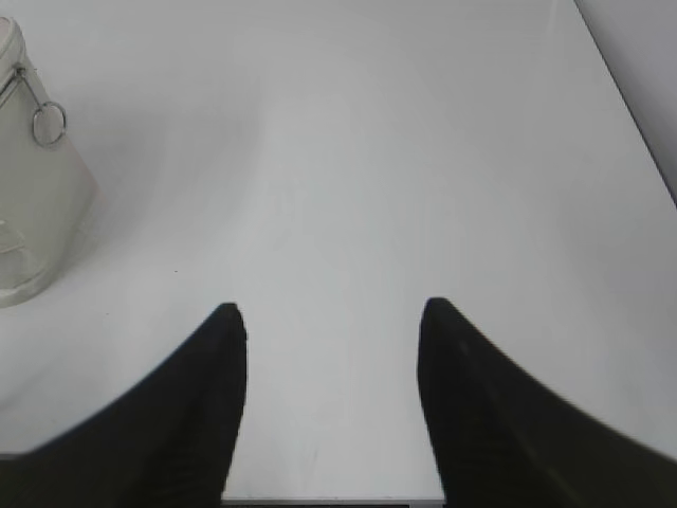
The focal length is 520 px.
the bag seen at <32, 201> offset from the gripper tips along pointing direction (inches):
9.4
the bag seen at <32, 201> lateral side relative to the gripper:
left
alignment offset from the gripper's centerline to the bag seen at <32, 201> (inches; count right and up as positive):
(-7.9, -2.1)
